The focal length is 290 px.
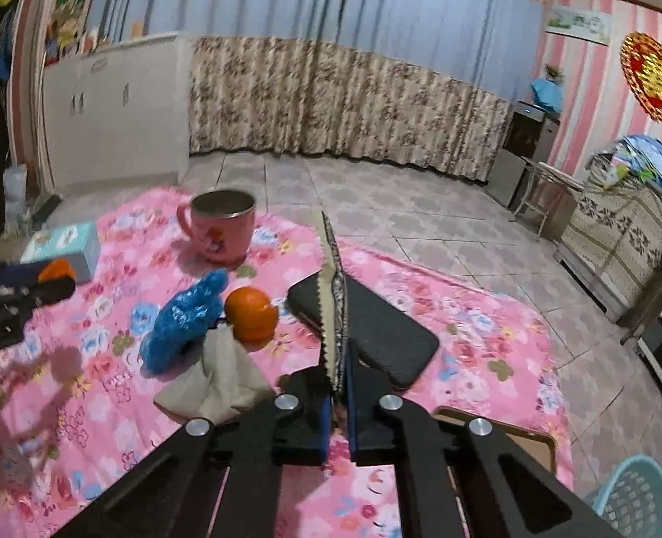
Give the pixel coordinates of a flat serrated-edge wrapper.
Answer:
(334, 310)

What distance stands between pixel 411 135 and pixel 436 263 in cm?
151.2

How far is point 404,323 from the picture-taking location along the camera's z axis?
281 millimetres

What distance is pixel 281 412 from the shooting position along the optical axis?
0.226 feet

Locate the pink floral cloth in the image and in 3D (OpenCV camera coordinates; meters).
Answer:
[453, 338], at (0.132, 0.075, 0.288)

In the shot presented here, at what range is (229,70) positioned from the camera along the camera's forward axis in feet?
5.36

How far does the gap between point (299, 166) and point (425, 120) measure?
118.3cm

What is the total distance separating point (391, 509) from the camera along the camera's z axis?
14.9 centimetres

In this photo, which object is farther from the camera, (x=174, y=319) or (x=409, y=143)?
(x=409, y=143)

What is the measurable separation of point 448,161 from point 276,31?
1.89 meters

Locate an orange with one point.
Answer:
[251, 315]

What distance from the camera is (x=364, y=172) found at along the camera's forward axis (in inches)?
84.50

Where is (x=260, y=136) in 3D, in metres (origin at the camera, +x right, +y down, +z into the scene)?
(-0.554, -1.031, 2.038)

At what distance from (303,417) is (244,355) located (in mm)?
163

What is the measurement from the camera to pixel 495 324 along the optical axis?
1.036 ft

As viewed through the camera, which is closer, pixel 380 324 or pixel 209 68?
pixel 380 324

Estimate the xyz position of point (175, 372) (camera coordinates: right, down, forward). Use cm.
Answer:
(-13.0, 8.6, 20.6)

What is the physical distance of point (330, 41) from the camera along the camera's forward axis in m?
1.62

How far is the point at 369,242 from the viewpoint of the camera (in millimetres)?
1335

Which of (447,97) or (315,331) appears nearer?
(315,331)
